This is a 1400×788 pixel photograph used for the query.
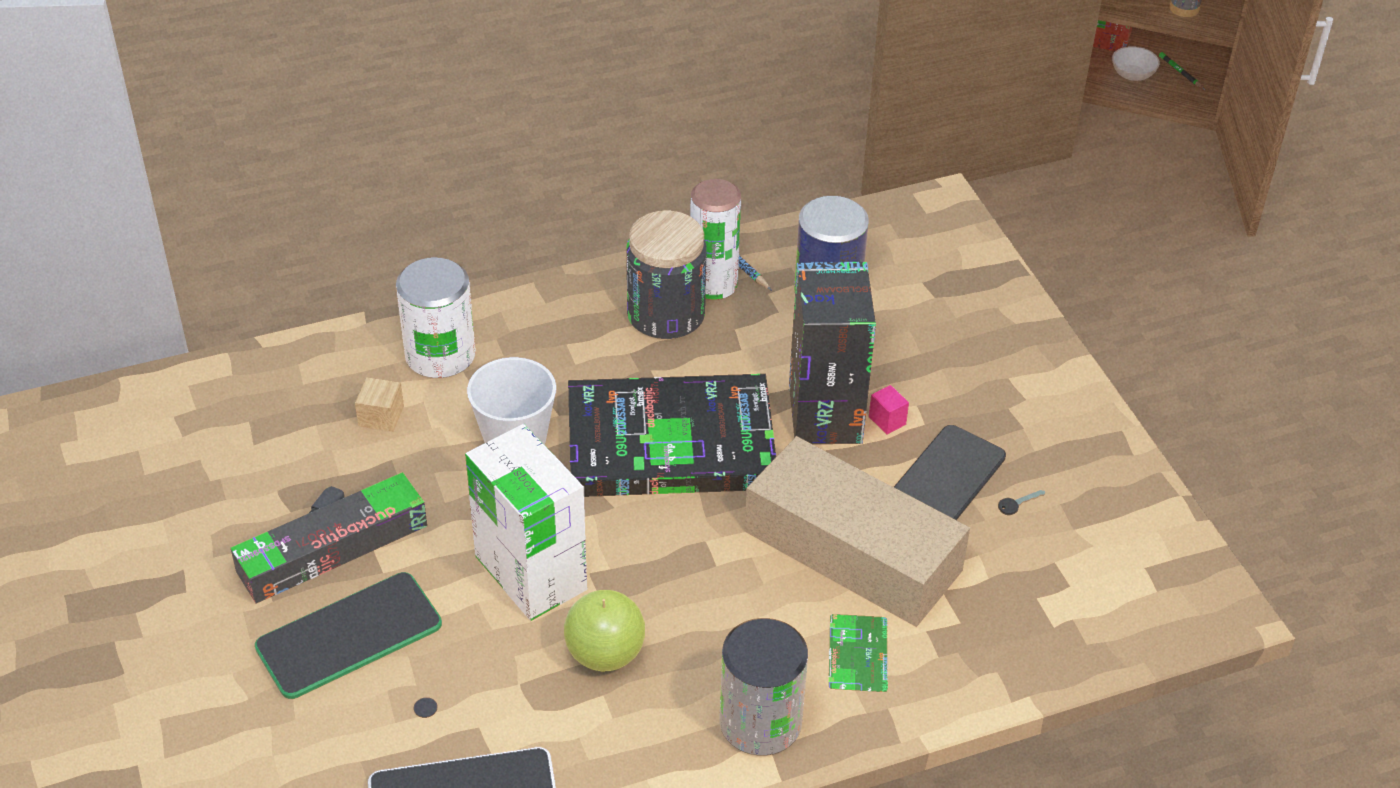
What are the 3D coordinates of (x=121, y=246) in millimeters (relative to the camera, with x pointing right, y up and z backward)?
(-730, 186, -2505)

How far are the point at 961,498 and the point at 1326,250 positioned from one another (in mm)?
1693

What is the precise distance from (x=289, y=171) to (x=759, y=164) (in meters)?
0.832

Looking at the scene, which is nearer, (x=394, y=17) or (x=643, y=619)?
(x=643, y=619)

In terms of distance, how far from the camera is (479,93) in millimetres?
3673

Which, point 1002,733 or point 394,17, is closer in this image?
point 1002,733

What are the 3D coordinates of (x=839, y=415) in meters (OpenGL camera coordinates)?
(0.140, -0.022, -1.991)

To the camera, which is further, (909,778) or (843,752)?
(909,778)

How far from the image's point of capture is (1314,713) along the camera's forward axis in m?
2.731

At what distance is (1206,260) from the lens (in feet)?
11.095

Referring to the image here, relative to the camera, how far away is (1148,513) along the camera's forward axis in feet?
6.443

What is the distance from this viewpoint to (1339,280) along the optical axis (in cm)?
335.2

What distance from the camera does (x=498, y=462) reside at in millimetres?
1797

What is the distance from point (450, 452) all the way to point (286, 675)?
309 millimetres

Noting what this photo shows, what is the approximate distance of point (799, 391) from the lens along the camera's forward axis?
1964 mm

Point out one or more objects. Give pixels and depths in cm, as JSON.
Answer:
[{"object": "coin", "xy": [425, 707], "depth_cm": 178.6}, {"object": "phone", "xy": [952, 470], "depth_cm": 198.8}]

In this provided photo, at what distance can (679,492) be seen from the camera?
197.1 cm

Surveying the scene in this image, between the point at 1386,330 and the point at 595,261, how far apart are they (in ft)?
5.366
